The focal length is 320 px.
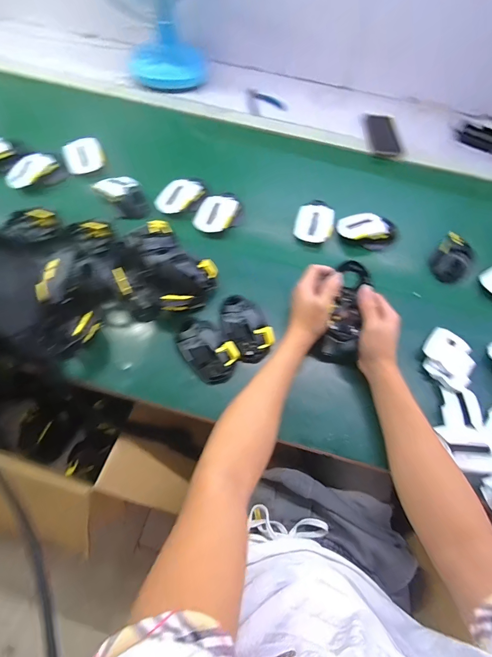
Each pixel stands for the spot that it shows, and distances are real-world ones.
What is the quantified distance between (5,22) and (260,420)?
1353 mm

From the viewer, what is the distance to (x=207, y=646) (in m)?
0.201

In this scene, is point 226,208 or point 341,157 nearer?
point 226,208

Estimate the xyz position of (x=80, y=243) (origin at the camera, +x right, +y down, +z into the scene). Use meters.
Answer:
(-0.293, -0.150, 0.563)

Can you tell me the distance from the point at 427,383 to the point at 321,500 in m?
0.240

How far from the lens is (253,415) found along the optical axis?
1.290 feet

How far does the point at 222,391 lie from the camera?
485 millimetres

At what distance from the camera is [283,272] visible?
63.4 centimetres

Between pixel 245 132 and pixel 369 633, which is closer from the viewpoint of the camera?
pixel 369 633

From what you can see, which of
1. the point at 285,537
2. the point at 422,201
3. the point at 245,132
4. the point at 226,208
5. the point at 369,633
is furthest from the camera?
the point at 245,132

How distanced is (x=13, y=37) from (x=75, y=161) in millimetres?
640

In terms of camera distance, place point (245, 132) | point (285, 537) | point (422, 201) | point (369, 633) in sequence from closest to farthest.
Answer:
point (369, 633) → point (285, 537) → point (422, 201) → point (245, 132)

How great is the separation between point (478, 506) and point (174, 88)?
1079mm

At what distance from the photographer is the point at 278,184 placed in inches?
39.50

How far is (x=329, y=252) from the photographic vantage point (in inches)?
24.37

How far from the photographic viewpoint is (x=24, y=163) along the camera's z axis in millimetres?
614

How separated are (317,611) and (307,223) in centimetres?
56.9

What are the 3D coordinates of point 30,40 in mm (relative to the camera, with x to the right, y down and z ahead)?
(-622, -832, 919)

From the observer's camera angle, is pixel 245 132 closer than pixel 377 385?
No

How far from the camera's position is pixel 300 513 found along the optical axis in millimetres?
487

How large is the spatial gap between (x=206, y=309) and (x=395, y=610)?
0.483m

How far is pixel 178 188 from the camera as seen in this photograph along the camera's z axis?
616 millimetres

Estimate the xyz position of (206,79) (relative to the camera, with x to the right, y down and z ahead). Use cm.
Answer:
(-10.6, -67.3, 86.1)
